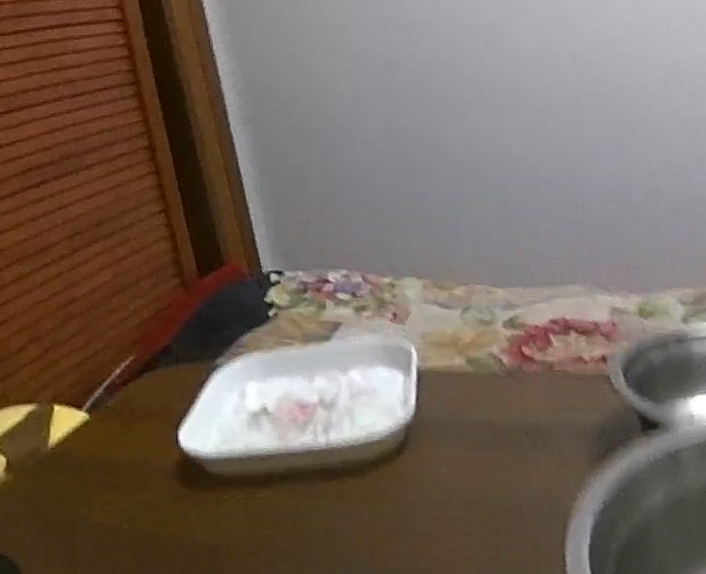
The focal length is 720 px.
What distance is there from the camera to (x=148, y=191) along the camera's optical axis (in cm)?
129.6

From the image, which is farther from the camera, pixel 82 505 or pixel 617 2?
pixel 617 2

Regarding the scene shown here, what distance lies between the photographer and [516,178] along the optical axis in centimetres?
211.9

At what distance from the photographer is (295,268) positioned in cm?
254.2

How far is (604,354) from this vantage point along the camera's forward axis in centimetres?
109.8

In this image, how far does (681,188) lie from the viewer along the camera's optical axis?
192.0 cm

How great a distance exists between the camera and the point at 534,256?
7.122ft

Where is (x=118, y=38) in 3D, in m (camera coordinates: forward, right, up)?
(1.218, -0.415, 0.471)

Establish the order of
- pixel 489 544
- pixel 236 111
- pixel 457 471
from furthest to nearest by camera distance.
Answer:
pixel 236 111
pixel 457 471
pixel 489 544

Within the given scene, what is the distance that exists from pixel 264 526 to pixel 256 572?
3.8 cm

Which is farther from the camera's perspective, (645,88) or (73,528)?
(645,88)

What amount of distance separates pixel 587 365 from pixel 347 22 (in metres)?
1.493

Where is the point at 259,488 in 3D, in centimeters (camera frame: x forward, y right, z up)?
(39.6, -5.3, -11.4)

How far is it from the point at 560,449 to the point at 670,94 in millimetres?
1786

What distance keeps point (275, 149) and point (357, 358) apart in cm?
199.0

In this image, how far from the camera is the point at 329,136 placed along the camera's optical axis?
2324 mm

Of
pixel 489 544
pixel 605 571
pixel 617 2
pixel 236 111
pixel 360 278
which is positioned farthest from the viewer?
pixel 236 111

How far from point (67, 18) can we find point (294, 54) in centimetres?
123.7

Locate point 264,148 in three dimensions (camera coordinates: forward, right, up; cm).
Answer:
(243.1, -29.4, 48.1)

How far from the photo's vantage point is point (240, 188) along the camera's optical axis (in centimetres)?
244.1

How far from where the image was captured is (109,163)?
120.5 cm

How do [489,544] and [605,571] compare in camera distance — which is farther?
[489,544]

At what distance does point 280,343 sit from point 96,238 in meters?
0.373
